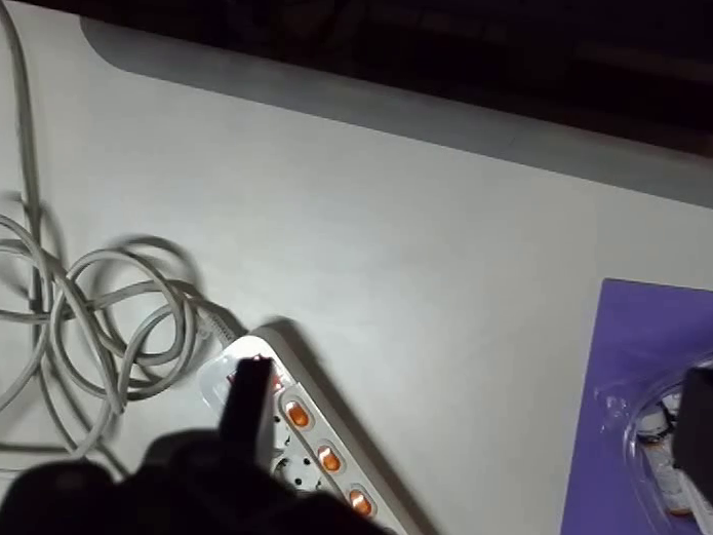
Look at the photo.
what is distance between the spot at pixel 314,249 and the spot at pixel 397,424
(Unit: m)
0.157 m

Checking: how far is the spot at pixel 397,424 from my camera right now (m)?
0.603 m

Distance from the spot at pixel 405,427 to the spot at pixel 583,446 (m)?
0.137 m

